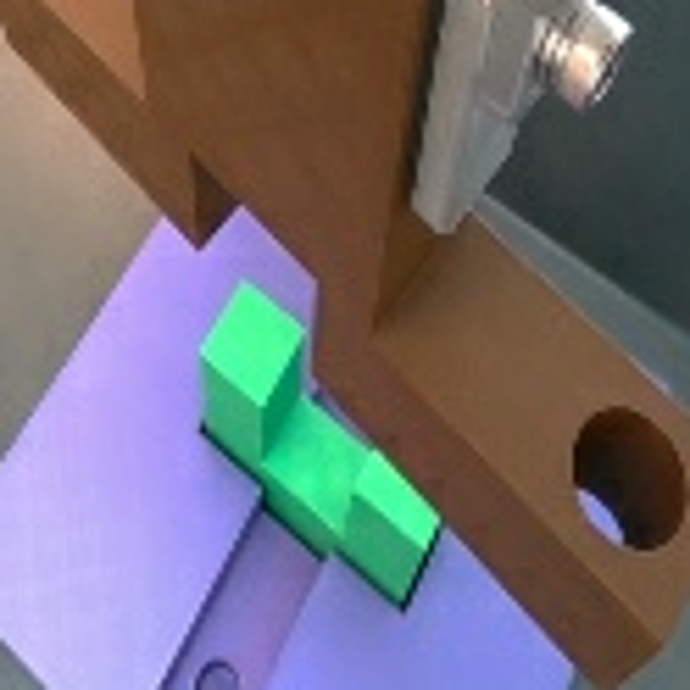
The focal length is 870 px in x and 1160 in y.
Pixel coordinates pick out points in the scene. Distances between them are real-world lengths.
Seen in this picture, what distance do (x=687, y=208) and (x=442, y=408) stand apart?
328 millimetres

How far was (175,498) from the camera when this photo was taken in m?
0.37

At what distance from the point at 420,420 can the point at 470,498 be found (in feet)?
0.05

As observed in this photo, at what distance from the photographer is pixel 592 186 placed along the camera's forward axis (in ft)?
1.53

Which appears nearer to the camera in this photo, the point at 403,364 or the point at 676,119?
the point at 403,364

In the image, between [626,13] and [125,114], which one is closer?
[125,114]

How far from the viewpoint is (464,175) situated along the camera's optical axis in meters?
0.13

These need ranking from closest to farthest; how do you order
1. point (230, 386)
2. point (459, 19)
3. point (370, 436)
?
1. point (459, 19)
2. point (370, 436)
3. point (230, 386)

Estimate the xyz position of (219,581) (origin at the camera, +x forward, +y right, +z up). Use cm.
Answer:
(36.8, -5.3, -7.3)

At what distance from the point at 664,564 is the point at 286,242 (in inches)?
3.00

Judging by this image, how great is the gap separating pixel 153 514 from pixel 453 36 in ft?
0.94

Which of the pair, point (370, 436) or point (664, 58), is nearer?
point (370, 436)

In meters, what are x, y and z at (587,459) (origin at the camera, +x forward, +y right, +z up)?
(0.180, 0.047, -0.016)

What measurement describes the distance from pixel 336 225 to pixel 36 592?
0.25 metres

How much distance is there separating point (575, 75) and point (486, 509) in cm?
7.1

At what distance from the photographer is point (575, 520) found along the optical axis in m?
0.15

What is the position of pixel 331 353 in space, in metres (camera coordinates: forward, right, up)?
(0.177, -0.003, -0.001)

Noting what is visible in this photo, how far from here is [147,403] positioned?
38.1cm

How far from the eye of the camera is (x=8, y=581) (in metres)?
0.35

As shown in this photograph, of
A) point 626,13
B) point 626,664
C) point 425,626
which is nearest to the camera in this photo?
point 626,664

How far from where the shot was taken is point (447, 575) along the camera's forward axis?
37.0 centimetres

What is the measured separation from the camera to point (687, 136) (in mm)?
424

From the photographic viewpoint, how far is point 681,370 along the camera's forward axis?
1.547ft
